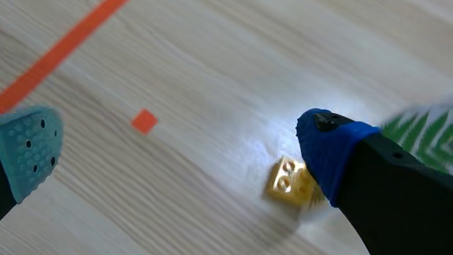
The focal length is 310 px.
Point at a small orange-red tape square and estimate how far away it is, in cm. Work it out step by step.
Pixel: (145, 120)
Opposite edges: (137, 129), (152, 114)
Size in the image = √((152 - 137)² + (129 - 114)²) = 21 px
Actual size ≈ 2.0 cm
Distance = focal length · actual size / size in the image = 310 · 2.0 / 21 = 29.5 cm
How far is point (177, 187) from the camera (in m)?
0.270
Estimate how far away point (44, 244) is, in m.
0.241
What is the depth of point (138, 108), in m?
0.293
